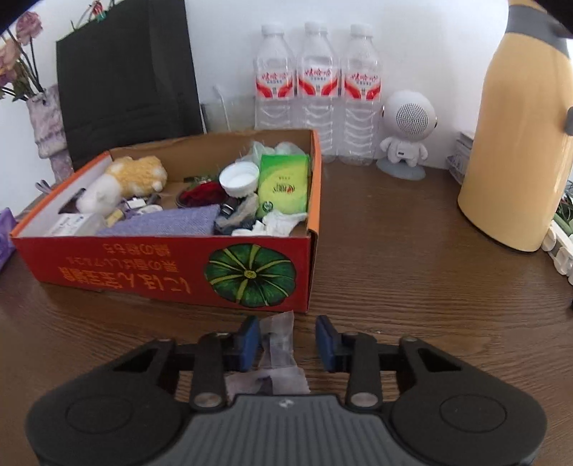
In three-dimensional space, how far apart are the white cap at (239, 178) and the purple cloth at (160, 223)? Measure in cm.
They're about 9.1 cm apart.

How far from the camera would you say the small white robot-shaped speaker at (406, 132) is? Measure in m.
It's 0.321 m away.

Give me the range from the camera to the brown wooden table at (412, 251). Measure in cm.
I'd say 23.6 cm.

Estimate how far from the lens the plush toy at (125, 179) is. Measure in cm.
That's 29.9 cm.

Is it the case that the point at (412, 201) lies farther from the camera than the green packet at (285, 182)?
yes

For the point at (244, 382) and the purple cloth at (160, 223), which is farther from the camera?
The more distant is the purple cloth at (160, 223).

